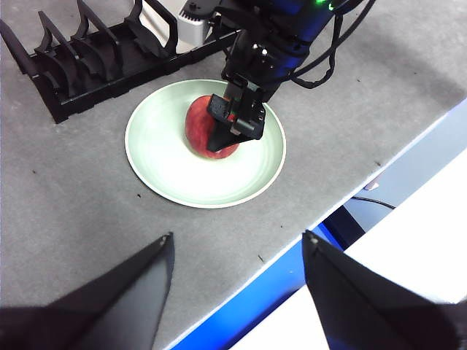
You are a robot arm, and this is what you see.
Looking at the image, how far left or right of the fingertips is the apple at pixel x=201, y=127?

From here, 43 mm left.

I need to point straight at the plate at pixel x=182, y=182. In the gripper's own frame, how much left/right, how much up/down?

It's 68 mm left and 76 mm down in the gripper's frame.

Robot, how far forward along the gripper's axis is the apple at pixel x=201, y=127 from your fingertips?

256 mm ahead.

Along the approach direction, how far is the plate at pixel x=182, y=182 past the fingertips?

Roughly 257 mm.

